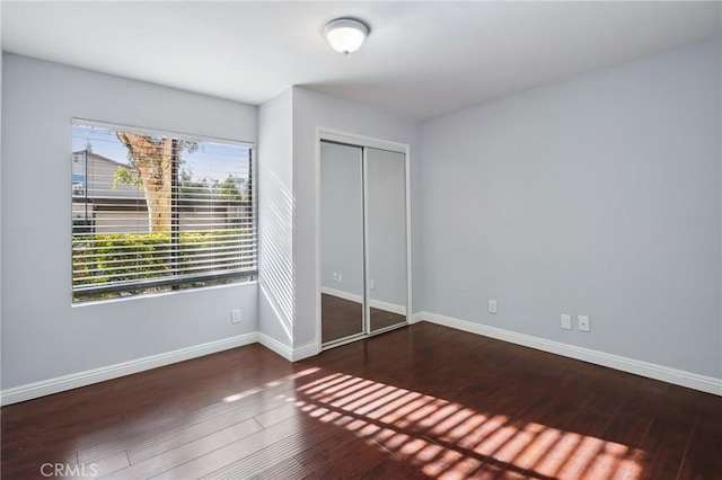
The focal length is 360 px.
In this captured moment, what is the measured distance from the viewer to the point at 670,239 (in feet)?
8.82

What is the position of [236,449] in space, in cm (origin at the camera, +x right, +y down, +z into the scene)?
(-70, 118, 202)

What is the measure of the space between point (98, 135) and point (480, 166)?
3593 mm

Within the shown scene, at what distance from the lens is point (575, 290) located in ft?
10.5

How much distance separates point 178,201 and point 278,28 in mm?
1865

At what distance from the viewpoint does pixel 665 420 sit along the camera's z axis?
2.23 meters

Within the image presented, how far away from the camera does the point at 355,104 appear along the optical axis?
376 centimetres

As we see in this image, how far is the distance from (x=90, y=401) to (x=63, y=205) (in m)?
1.48

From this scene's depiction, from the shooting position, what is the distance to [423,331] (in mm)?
4078

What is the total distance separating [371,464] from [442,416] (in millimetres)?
665

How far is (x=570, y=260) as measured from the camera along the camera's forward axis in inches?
127

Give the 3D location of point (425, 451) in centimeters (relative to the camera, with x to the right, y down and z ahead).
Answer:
(36, 118, 199)

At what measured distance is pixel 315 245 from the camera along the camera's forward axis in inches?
137

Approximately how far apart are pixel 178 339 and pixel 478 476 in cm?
274

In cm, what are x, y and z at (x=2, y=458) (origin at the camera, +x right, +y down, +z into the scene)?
(-195, 119, 194)

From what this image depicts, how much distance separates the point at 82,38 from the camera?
238 centimetres

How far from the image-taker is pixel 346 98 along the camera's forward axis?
12.0 feet

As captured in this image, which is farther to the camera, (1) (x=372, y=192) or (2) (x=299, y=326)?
(1) (x=372, y=192)

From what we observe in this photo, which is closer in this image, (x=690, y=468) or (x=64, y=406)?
(x=690, y=468)

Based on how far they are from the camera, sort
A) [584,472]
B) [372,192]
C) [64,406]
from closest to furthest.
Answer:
[584,472] → [64,406] → [372,192]

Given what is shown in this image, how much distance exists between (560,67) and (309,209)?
97.2 inches

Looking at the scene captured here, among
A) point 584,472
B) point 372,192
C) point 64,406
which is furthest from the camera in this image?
point 372,192
